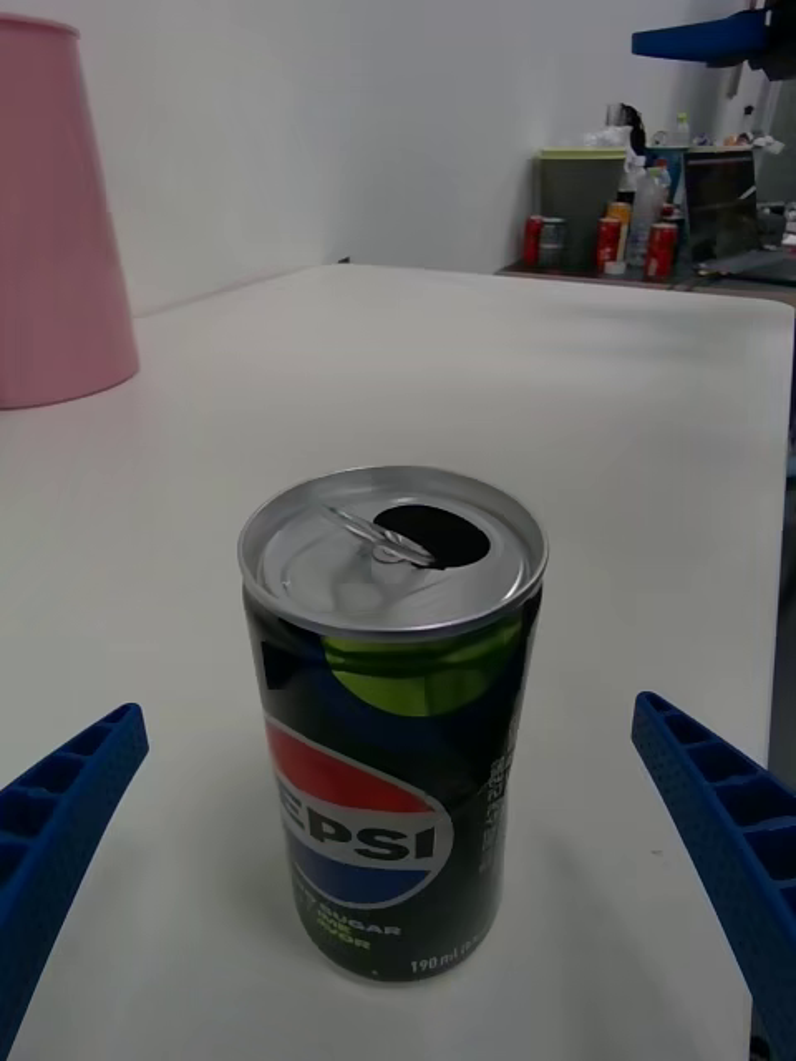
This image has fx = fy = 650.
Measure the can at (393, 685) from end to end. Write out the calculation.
Real span ≈ 11.1 cm
Endpoints: (393, 468), (393, 978)
Span in the image = 978 − 468 = 510 px
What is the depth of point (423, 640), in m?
0.094
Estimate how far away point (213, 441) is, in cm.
40.6
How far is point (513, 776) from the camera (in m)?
0.192
